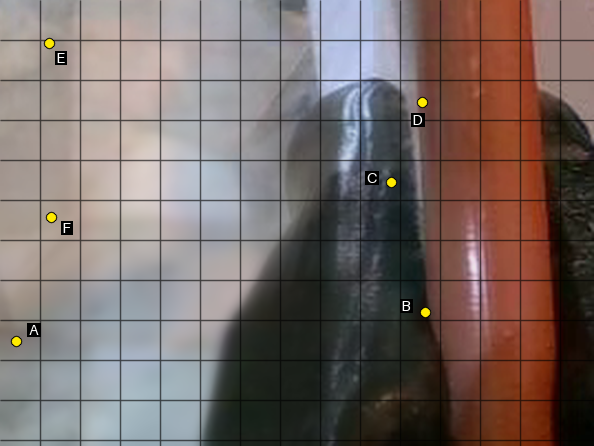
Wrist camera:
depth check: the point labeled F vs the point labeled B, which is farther the point labeled F
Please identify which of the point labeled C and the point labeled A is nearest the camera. the point labeled C
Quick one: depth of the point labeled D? 6.3 centimetres
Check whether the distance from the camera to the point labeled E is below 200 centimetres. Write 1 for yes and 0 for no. 1
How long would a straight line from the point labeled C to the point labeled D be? 0.9 centimetres
